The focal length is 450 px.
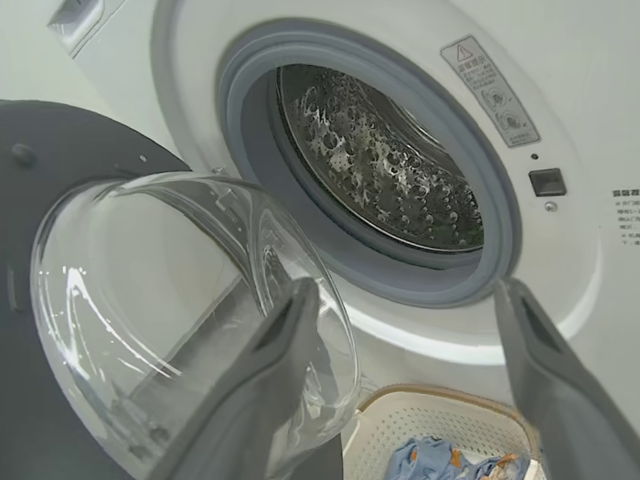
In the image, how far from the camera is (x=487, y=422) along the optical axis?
20.92 inches

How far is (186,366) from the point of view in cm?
30.3

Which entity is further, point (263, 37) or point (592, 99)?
point (263, 37)

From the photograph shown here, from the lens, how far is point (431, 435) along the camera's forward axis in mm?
636

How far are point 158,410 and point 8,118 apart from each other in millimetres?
212

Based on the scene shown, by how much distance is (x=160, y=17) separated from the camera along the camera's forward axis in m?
0.39

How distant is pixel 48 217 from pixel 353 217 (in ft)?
1.19

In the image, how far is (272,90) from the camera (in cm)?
50.2

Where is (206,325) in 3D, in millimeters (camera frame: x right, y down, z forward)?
(-80, 61, 332)

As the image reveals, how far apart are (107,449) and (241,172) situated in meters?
0.34

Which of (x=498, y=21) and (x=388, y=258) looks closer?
(x=498, y=21)

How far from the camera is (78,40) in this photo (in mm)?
467

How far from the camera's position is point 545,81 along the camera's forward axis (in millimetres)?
226

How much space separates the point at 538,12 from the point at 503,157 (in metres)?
0.11

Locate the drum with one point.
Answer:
(382, 169)

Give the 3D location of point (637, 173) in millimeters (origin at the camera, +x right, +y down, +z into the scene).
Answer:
(171, -38, 223)

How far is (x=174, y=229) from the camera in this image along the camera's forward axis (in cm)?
35.5

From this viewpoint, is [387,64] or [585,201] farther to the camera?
[387,64]
